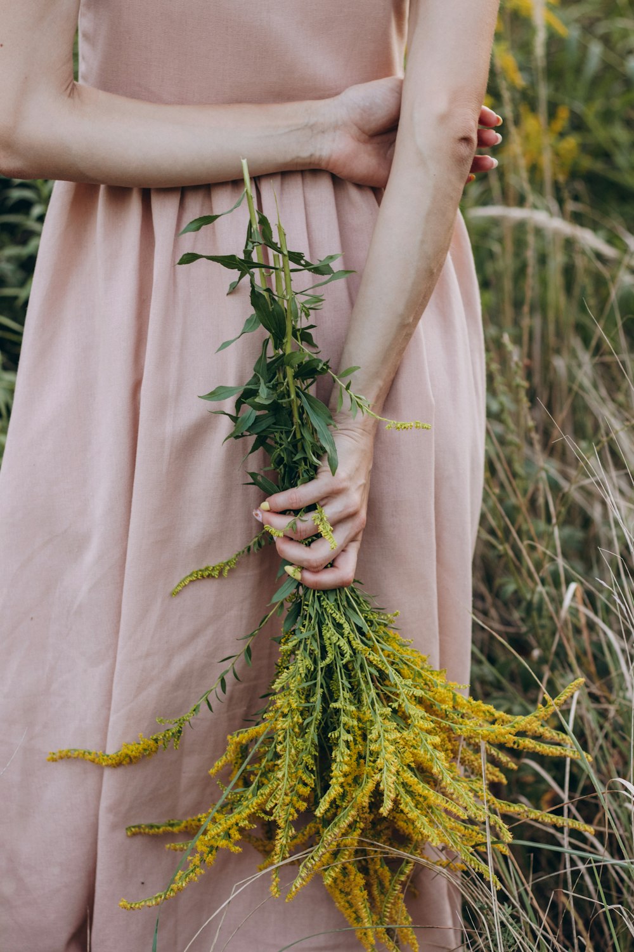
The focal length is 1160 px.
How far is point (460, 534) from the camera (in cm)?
106.6
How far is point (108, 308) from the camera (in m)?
0.984
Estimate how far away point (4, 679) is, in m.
0.998
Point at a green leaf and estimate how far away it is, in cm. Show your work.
Location: (320, 426)
Opposite edges: (302, 390), (333, 474)
Apparent size = √((333 − 302)² + (474 − 390)²) = 90 px
Physical size ≈ 6.8 cm
Depth = focal length × physical size / apparent size = 1160 × 6.8 / 90 = 87.6 cm
